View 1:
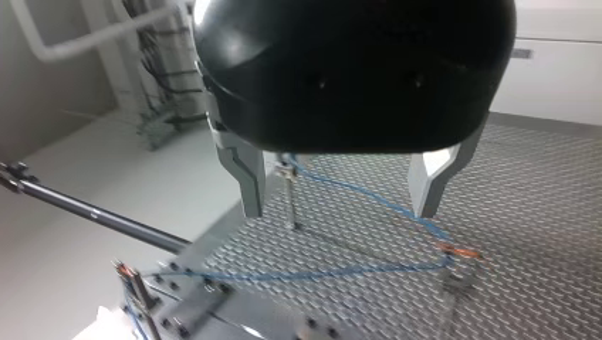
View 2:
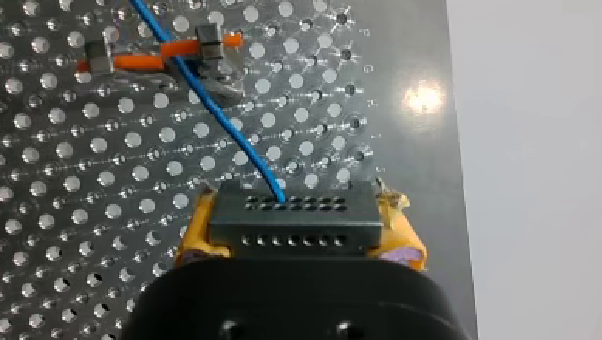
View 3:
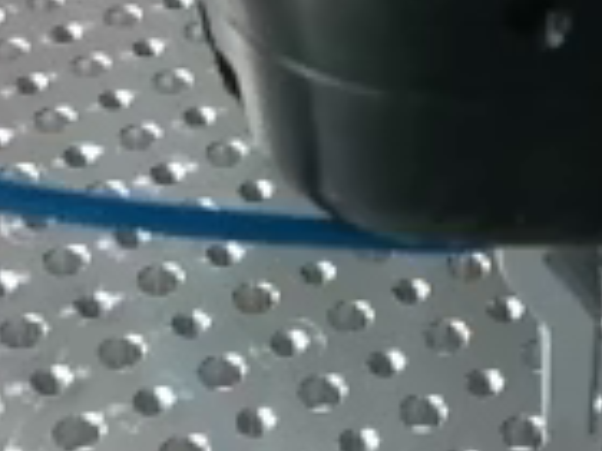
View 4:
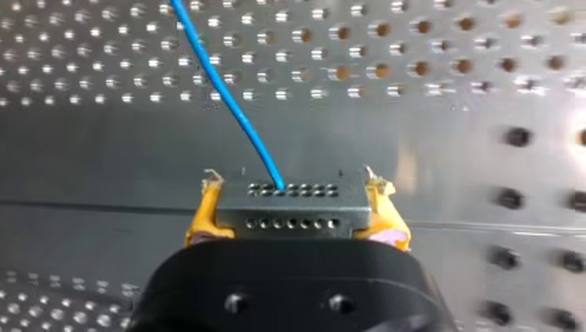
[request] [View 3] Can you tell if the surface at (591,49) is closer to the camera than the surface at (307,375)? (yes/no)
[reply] yes
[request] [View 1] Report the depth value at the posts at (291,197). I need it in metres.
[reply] about 0.674 m
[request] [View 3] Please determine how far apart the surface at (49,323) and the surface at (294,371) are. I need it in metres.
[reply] about 0.050 m
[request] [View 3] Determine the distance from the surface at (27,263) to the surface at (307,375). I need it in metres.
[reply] about 0.065 m
